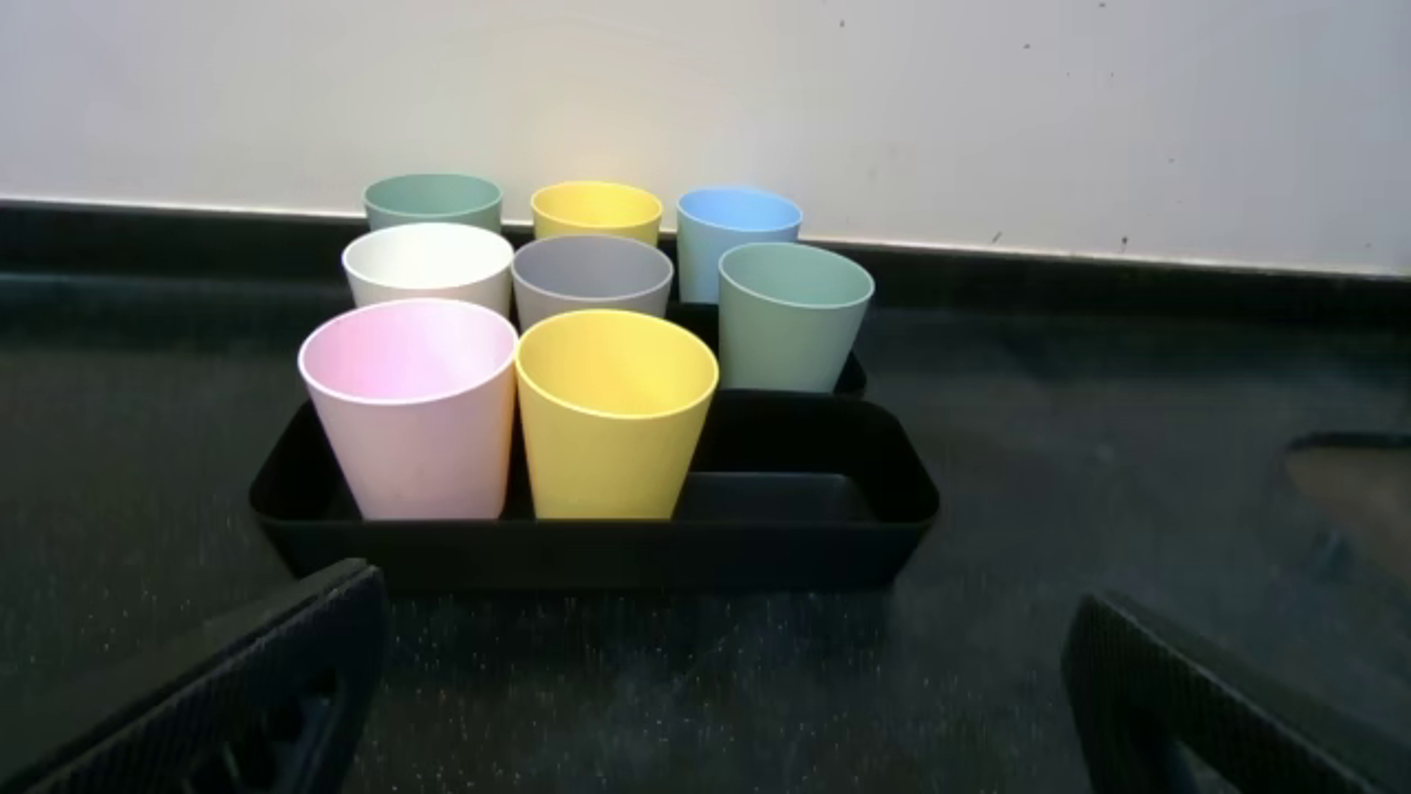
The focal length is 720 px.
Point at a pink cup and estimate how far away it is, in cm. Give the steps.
Pixel: (404, 362)
Endpoints: (406, 301), (410, 517)
Apparent size = sqrt((410 - 406)**2 + (517 - 301)**2) = 216 px
Physical size ~ 8.6 cm
Depth = focal length * physical size / apparent size = 720 * 8.6 / 216 = 28.7 cm
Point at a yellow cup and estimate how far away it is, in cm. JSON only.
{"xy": [614, 367], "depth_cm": 31.2}
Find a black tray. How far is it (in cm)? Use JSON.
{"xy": [810, 499], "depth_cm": 35.1}
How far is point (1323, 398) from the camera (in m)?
0.496
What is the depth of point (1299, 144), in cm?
50.4
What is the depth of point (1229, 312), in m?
0.574
